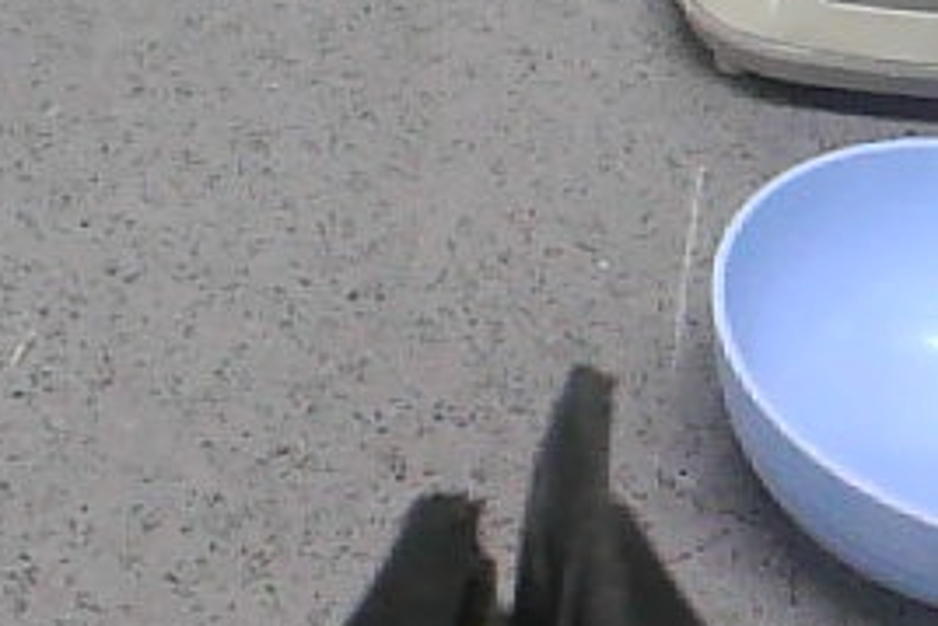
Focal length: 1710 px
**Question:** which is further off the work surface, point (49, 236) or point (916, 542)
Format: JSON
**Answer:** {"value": "point (916, 542)"}

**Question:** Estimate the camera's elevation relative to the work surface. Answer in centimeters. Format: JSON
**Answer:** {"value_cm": 31.0}

